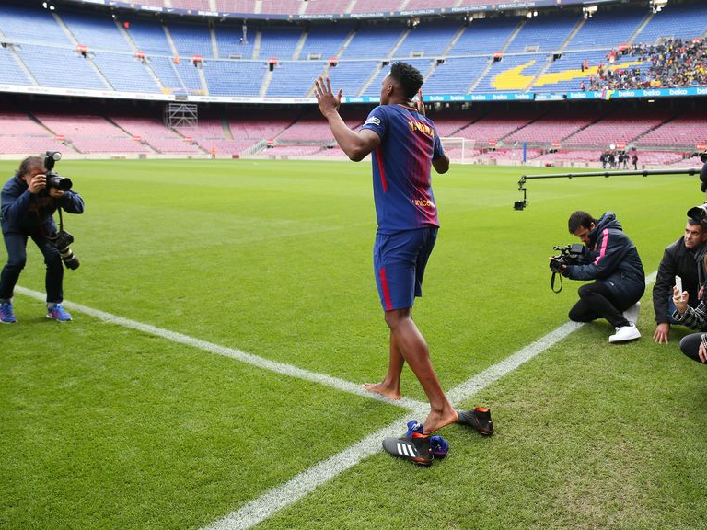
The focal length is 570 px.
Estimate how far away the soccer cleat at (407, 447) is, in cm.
318.9
